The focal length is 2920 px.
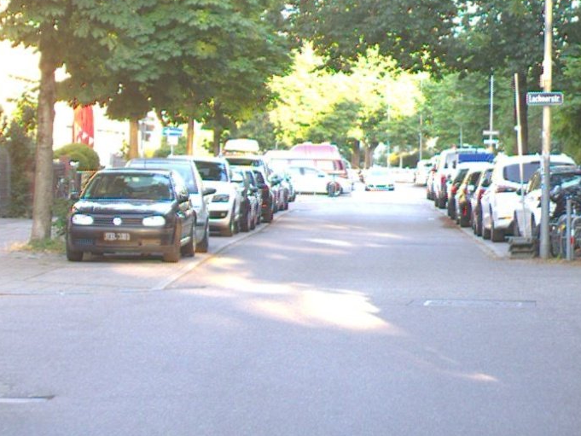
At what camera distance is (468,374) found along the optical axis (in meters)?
21.6

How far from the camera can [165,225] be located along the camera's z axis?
4449 centimetres

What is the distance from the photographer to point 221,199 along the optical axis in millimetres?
49869

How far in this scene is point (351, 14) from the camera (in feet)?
243

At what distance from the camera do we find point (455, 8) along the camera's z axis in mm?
72848

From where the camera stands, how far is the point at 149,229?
4441 cm

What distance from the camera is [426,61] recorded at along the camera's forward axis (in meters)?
72.6
